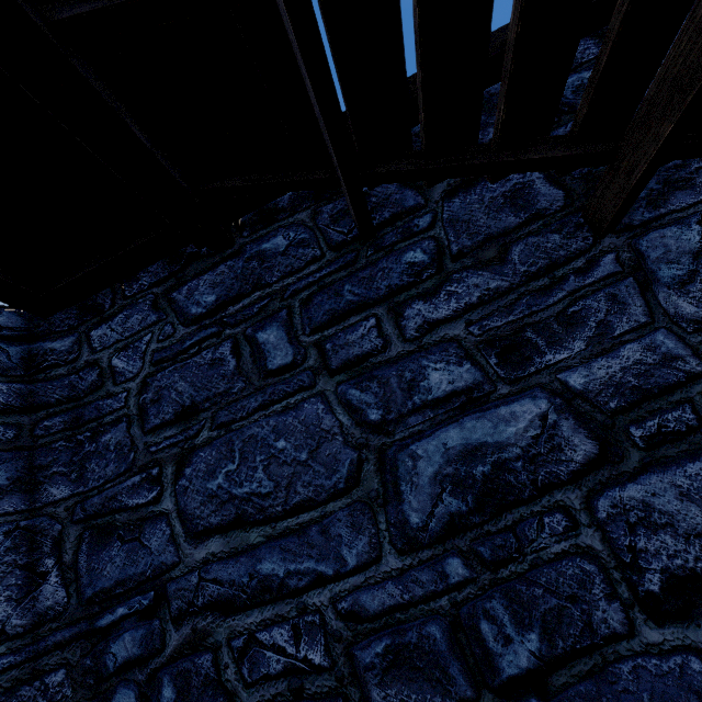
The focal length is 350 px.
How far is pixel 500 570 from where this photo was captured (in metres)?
1.75

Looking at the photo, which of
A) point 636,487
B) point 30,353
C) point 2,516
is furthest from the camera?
point 30,353

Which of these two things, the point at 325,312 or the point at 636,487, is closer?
the point at 636,487

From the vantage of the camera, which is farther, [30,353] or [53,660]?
[30,353]

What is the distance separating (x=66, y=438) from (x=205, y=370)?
117 centimetres

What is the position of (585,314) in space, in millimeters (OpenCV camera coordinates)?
(1364, -214, 2045)

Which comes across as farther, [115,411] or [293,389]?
[115,411]

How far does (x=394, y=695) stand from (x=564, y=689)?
766 millimetres

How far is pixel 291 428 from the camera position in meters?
2.25

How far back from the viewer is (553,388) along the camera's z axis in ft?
6.42

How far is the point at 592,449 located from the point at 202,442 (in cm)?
232

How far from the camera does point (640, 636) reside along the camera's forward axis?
1552mm

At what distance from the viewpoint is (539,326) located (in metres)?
2.08

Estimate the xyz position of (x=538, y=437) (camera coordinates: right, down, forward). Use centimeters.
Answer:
(101, 47, 190)

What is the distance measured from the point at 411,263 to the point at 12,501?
10.2 ft

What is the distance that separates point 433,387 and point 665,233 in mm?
1649

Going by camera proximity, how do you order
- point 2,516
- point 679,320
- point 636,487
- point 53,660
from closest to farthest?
point 636,487
point 679,320
point 53,660
point 2,516

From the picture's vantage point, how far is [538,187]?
2.38 m

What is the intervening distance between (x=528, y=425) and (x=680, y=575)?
866 millimetres

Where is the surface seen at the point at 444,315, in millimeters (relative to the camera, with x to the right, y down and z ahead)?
(600, -228, 2246)

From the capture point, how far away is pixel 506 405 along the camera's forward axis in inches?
78.3

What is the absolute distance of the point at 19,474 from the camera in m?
2.42

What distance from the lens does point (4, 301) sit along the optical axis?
2646 mm
